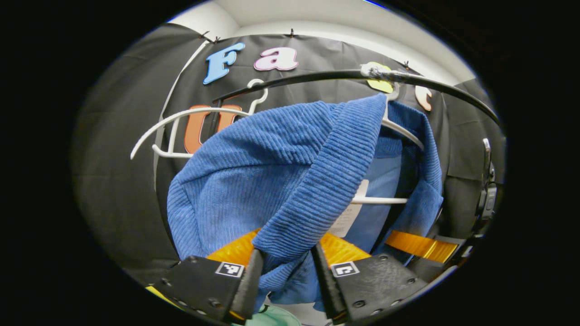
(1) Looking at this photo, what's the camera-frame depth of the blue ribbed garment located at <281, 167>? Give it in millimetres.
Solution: Around 106 mm.
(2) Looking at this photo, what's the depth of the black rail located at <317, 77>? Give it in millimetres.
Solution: Around 160 mm.
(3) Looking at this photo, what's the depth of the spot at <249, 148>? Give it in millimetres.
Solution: Around 104 mm.
